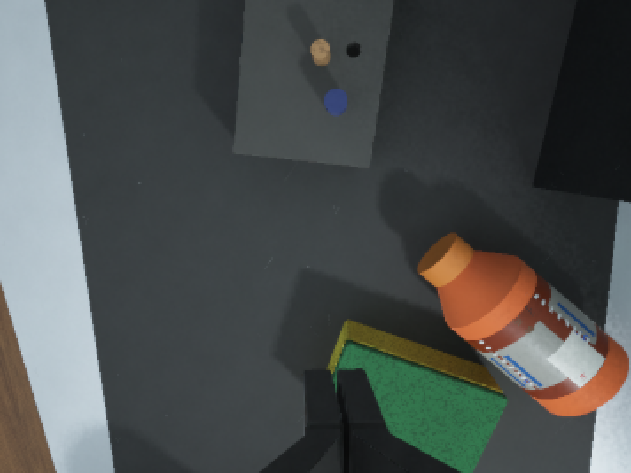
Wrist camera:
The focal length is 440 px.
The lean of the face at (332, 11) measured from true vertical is 90°.
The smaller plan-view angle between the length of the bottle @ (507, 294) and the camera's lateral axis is 40°.
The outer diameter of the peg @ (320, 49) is 1 centimeter.
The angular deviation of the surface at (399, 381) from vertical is 90°.
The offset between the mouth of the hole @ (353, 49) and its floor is 1 centimeter.
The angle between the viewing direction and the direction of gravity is 11°.
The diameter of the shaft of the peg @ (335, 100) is 1 centimeter.
